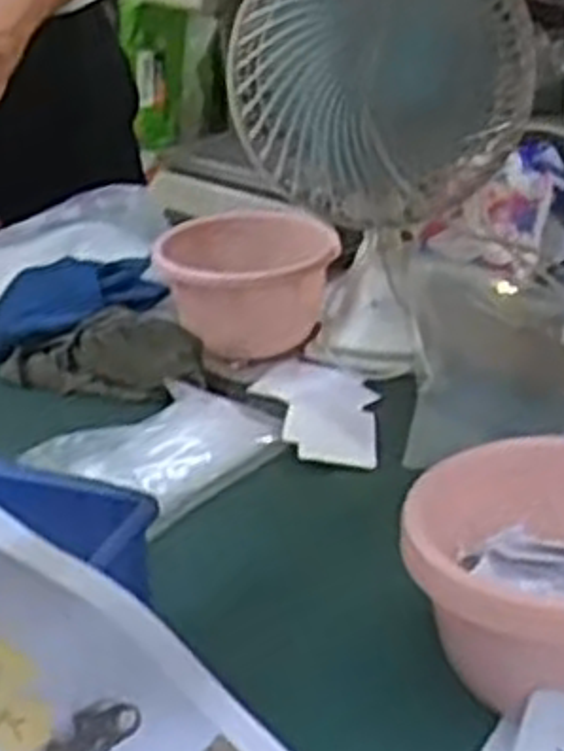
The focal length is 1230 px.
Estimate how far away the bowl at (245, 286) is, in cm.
102.8
